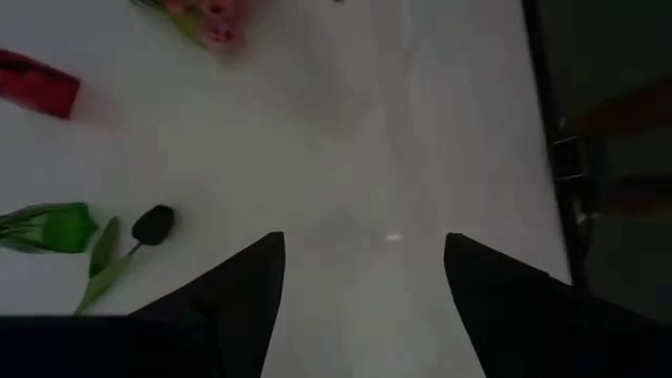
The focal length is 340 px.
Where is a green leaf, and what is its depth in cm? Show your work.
Position in the image: (108, 276)
Endpoints: (80, 303), (127, 255)
Span in pixels = √((127 - 80)² + (303 - 255)²) = 67 px
Physical span ≈ 7.7 cm
Depth = focal length · physical span / span in pixels = 340 · 7.7 / 67 = 39.1 cm
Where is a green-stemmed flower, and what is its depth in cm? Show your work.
Position in the image: (55, 227)
Endpoints: (48, 204), (48, 250)
Span in pixels = 250 - 204 = 46 px
Physical span ≈ 4.9 cm
Depth = focal length · physical span / span in pixels = 340 · 4.9 / 46 = 36.2 cm
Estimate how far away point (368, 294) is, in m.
0.40
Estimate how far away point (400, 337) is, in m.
0.39
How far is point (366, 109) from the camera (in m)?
0.41
